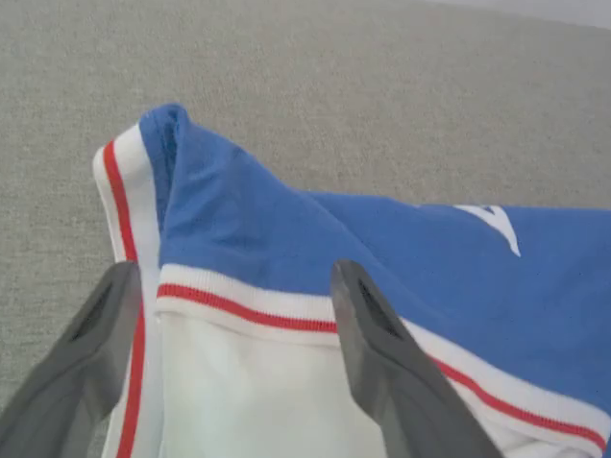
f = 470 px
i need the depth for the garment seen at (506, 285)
22.9 centimetres
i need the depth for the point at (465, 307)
21.4 centimetres
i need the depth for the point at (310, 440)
15.1 centimetres
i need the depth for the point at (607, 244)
26.8 centimetres
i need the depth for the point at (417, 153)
28.2 centimetres
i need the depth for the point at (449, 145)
29.5 centimetres
